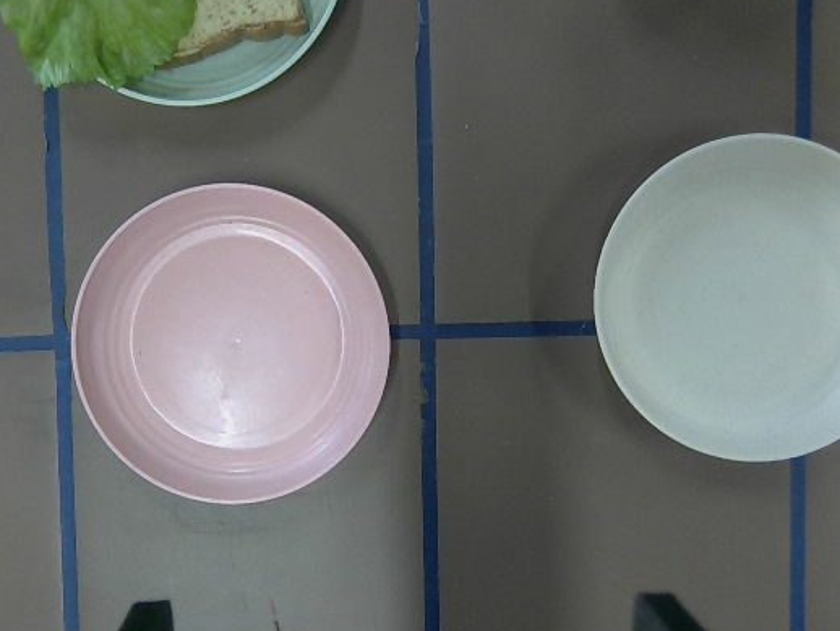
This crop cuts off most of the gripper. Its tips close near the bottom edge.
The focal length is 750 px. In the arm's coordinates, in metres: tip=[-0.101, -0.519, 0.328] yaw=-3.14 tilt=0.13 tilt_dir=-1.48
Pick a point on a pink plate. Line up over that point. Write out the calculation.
Pink plate: at (231, 341)
Where the gripper would land: (370, 439)
Gap right in the picture ≈ -0.091 m
Gap up in the picture ≈ 0.067 m
Picture right, in the arm's axes = (cos(yaw), sin(yaw)) = (cos(-3.14), sin(-3.14)) = (-1.000, -0.002)
Picture up, in the arm's axes = (-sin(yaw), cos(yaw)) = (0.002, -1.000)
Move = gap right × picture right + gap up × picture up = -0.091 × (-1.000, -0.002) + 0.067 × (0.002, -1.000) = (0.091, -0.067) m
Goal = tip + move = (-0.101, -0.519) + (0.091, -0.067) = (-0.010, -0.586) m
Distance to move = √(0.091² + (-0.067)²) = 0.113 m
Lined up before the move (within 0.02 m)? 0.113 ≥ 0.02, so no
